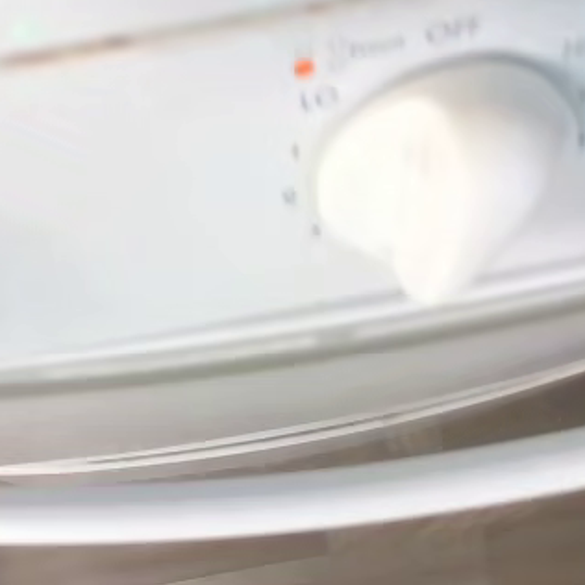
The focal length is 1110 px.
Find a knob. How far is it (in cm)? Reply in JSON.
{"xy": [437, 171], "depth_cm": 20.0}
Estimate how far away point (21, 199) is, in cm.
20.9
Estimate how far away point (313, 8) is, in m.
0.184
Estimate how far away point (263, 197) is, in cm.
22.2
